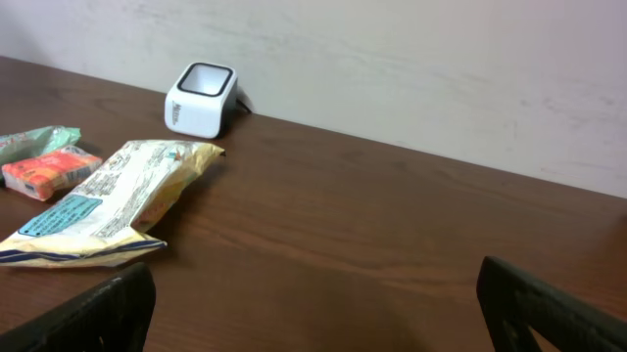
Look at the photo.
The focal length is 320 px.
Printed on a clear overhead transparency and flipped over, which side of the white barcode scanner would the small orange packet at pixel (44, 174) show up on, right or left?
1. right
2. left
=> 1
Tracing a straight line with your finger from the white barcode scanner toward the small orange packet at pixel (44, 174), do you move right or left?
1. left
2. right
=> 1
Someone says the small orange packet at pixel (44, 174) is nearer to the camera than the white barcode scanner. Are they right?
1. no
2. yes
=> 2
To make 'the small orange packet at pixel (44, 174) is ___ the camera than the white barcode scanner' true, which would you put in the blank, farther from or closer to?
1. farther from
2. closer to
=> 2
